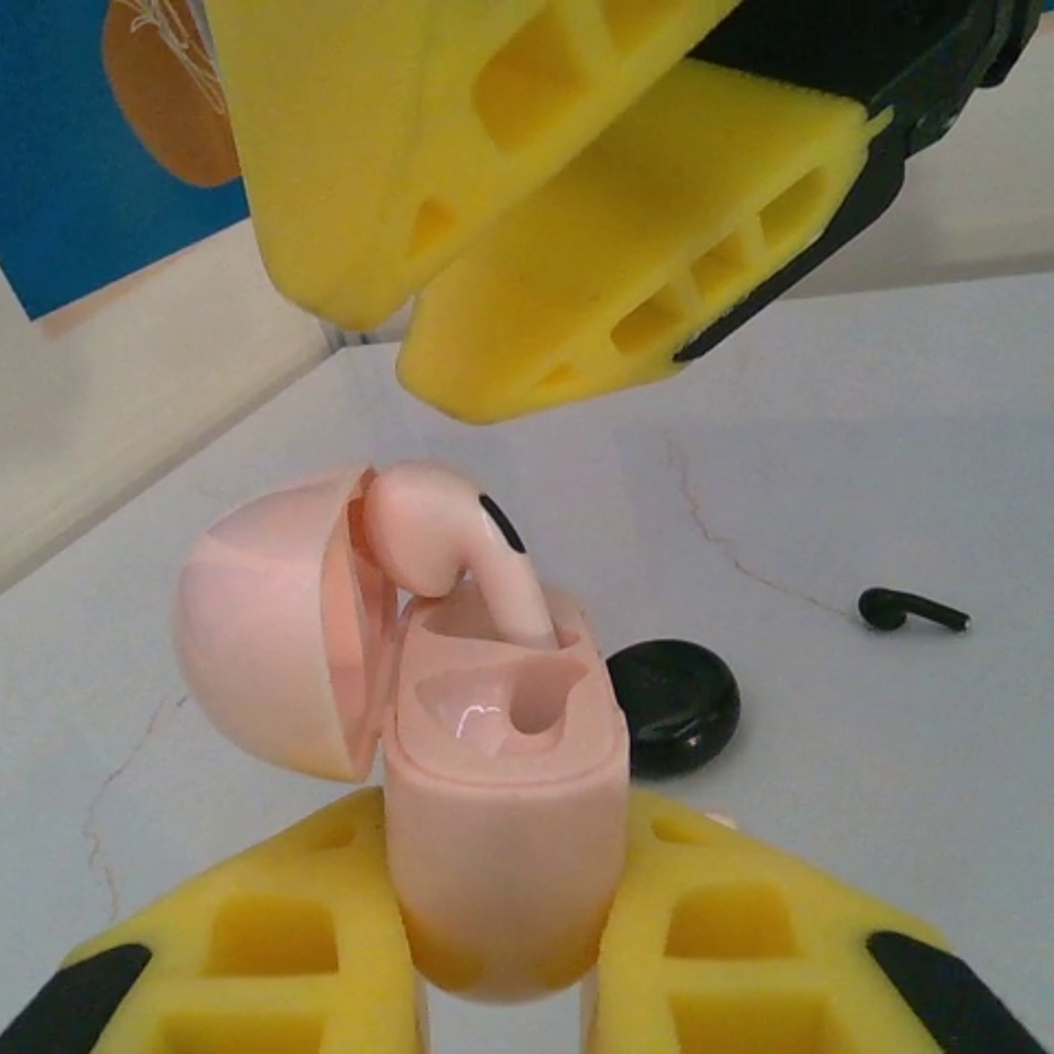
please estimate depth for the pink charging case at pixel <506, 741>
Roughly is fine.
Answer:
3 inches.
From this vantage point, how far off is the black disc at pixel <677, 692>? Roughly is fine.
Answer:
10 inches.
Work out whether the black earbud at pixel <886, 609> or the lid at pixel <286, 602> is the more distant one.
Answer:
The black earbud.
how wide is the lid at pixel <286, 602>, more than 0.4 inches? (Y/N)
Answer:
Y.
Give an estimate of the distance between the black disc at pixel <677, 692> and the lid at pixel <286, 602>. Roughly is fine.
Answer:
8 inches.
